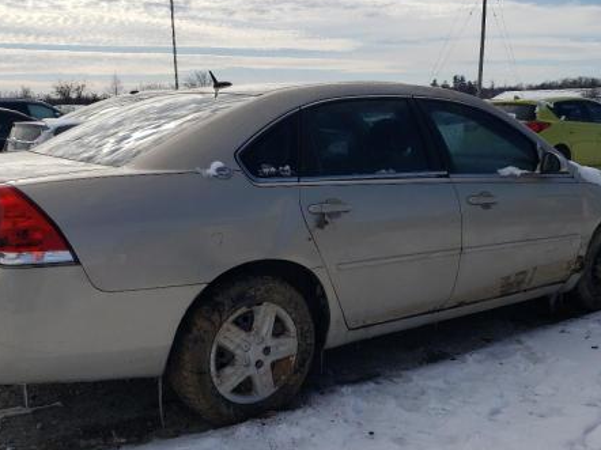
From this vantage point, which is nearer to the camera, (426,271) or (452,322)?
(426,271)

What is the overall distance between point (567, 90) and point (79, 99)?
1878 inches

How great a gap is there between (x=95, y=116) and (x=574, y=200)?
2949 mm

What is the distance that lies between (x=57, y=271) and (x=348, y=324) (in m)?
1.42

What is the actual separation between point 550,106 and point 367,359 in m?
9.48

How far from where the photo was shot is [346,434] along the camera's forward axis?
2911 millimetres

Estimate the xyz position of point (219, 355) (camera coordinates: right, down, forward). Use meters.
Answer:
(-0.36, 0.57, 2.94)

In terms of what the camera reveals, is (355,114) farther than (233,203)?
Yes

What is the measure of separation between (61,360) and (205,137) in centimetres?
110

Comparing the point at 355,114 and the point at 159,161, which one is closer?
the point at 159,161

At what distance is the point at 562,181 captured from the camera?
4.16 meters

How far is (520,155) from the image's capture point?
13.2 ft

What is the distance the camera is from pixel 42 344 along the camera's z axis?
8.29 ft

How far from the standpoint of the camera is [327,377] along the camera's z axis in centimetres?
356

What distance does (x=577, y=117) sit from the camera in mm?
12014

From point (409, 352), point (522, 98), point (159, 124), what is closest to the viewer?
point (159, 124)

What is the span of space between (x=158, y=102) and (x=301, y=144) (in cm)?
100

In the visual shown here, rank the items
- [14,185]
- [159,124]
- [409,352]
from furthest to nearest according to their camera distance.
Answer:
1. [409,352]
2. [159,124]
3. [14,185]

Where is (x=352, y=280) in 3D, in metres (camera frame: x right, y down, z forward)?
(0.25, 0.27, 3.21)

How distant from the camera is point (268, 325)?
9.82 feet

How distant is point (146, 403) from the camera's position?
3.22 meters

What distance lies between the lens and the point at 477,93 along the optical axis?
4216cm

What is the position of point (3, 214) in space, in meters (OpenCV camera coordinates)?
(-1.10, -0.04, 2.49)
